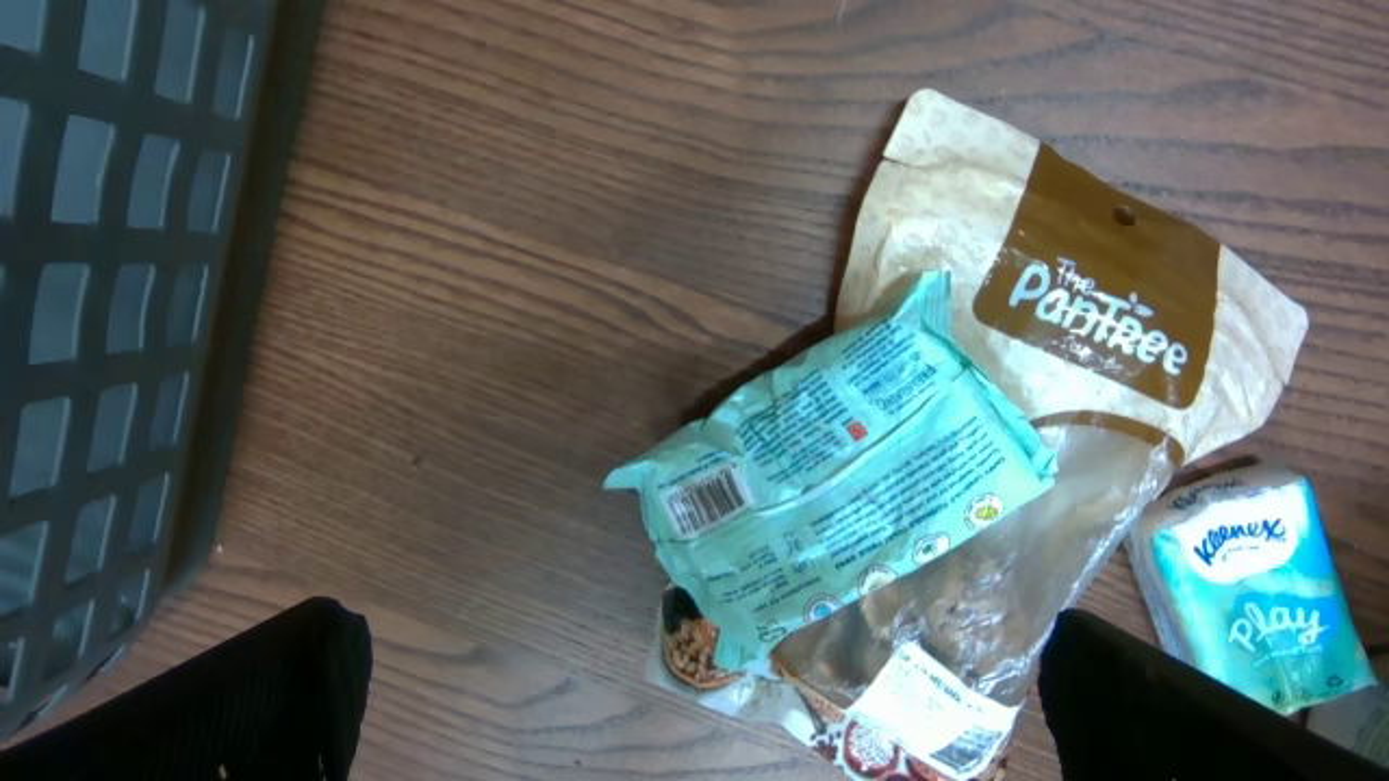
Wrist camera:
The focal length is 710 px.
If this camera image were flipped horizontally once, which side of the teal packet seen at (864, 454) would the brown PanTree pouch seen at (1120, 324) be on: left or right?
left

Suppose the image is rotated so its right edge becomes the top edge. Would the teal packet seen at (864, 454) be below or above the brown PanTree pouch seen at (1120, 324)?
below

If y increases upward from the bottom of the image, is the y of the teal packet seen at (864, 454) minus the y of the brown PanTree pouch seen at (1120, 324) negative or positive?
negative

